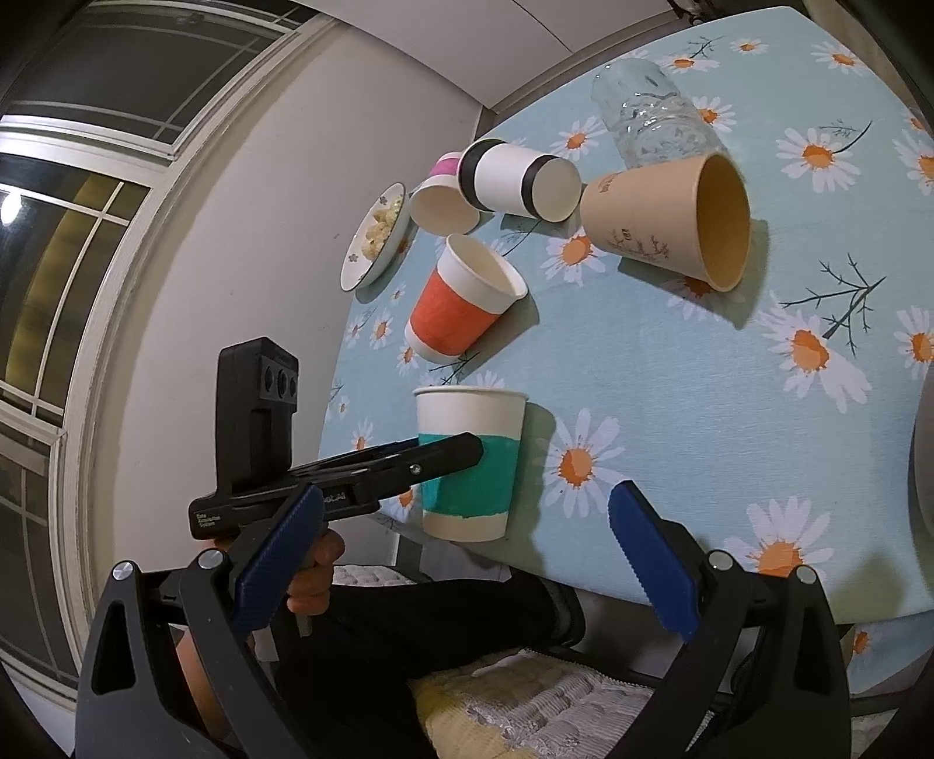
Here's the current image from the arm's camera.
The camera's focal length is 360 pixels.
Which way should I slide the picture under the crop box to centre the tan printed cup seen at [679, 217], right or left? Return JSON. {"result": "left"}
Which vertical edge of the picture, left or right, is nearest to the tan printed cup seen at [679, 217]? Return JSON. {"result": "right"}
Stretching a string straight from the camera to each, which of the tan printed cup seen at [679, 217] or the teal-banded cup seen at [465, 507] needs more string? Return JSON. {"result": "the teal-banded cup"}
